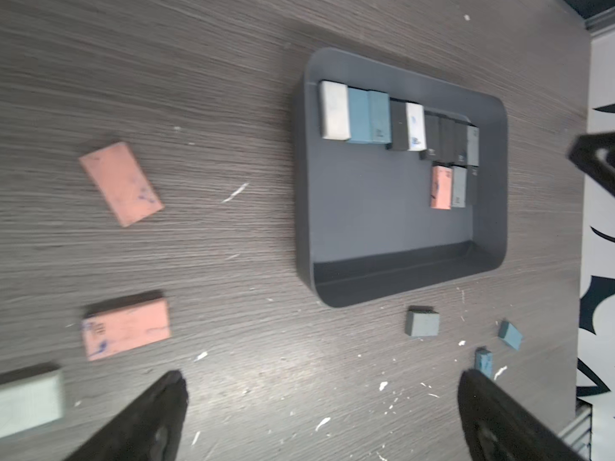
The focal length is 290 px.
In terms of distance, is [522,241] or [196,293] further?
[522,241]

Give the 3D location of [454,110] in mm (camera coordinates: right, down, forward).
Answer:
(176, -134, 333)

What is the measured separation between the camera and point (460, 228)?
354 millimetres

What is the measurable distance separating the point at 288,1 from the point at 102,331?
267 mm

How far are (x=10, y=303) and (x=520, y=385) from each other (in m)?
0.609

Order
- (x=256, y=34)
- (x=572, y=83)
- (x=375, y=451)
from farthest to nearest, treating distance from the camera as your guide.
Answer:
(x=572, y=83)
(x=375, y=451)
(x=256, y=34)

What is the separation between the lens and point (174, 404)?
9.2 cm

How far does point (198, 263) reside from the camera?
212mm

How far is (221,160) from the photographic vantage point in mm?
216

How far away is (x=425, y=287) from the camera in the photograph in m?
0.269

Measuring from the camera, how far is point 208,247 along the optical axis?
0.214 metres

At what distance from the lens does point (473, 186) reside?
34.8 cm

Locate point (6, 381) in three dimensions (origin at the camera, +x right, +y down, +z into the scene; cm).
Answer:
(-17.1, 8.0, 16.8)

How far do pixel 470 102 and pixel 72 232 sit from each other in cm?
38.5

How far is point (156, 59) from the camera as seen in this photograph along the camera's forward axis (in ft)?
0.636

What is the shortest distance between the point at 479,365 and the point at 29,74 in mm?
511

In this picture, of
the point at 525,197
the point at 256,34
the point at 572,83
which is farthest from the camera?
the point at 572,83

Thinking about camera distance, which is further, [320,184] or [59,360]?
[320,184]

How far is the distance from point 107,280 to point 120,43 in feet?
0.465

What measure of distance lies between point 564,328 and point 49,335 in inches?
28.88

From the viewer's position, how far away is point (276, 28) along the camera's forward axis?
23.2 cm

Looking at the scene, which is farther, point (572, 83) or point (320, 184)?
point (572, 83)

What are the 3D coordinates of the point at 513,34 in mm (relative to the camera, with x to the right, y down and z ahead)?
(304, -271, 406)
